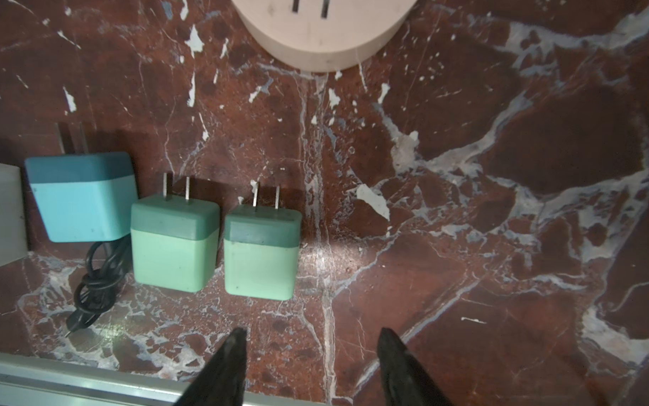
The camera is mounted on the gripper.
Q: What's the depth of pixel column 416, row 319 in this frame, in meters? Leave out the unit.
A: 0.170
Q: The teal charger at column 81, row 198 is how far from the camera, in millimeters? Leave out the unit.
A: 118
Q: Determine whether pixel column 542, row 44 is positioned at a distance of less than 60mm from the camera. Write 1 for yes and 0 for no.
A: 0
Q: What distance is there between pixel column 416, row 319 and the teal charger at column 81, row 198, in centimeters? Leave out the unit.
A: 21.3
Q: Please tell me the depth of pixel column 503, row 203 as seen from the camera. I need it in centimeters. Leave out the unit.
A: 15.4
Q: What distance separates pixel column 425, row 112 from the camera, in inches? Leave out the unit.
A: 5.6
